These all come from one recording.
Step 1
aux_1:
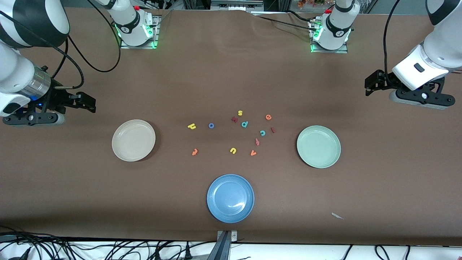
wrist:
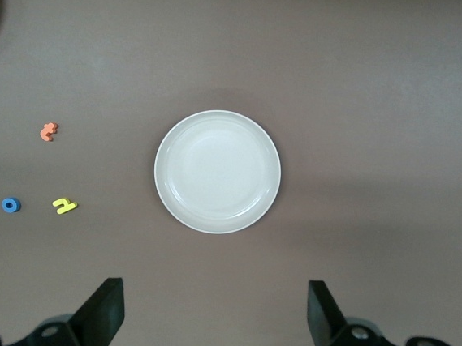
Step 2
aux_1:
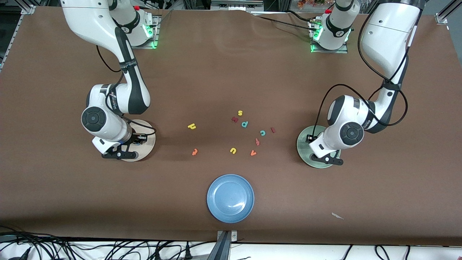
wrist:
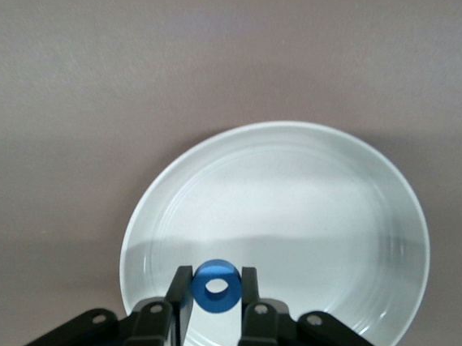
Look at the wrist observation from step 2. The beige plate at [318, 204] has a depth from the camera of 20.7cm.
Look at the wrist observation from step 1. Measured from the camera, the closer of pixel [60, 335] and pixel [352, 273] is pixel [60, 335].
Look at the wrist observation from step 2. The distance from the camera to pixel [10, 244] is 21.5cm.
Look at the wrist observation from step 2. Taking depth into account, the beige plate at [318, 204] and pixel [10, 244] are 21.0cm apart.
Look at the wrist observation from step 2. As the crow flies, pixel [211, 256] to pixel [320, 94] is 12.8cm.
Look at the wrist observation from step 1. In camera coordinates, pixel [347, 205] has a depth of 52.2cm.
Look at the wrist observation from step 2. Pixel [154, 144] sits 20.3cm from the camera.
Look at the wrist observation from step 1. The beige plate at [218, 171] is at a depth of 51.0cm.
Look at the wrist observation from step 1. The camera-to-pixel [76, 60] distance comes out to 49.1cm.
